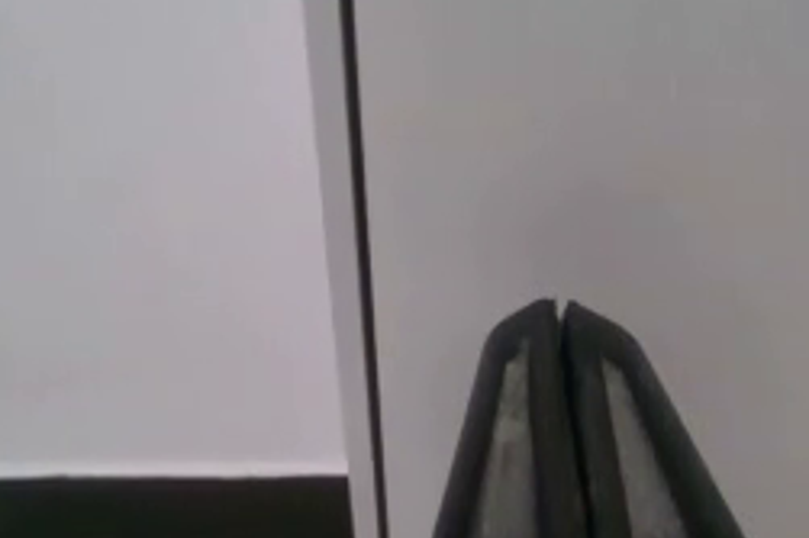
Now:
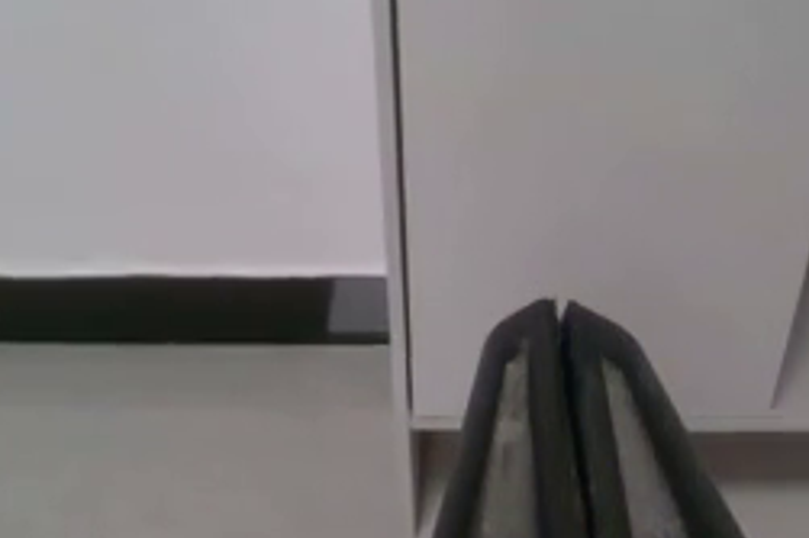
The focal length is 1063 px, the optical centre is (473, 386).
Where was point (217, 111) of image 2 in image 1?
[142, 292]
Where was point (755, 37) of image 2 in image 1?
out of view
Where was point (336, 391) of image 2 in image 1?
out of view
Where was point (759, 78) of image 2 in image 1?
out of view
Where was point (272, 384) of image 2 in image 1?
out of view
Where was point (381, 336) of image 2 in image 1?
out of view
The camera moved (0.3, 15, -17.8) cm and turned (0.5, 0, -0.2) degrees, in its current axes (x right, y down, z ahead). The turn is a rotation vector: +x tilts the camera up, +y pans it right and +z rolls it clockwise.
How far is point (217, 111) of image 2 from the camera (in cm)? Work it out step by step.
Same point in image 1: (142, 292)
Lens distortion: small
Corrected for the turn = (142, 292) rotated by (-0.5, 0, 0.2) degrees = (143, 300)
Disparity in y = 300 − 111 = 189 px
Pixels from centre = 300 − 386 = -86 px
Depth = (focal length × move down − pixels from centre × move ahead) ÷ disparity = (1063 × 15 − (-86) × (-17.8)) ÷ 189 = (15945 − 1530.8) ÷ 189 = 14414.2 ÷ 189 = 76.3 cm
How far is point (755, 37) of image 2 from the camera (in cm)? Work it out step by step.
Same point in image 1: out of view, so can't triangulate
Estimated depth ≈ 47.9 cm
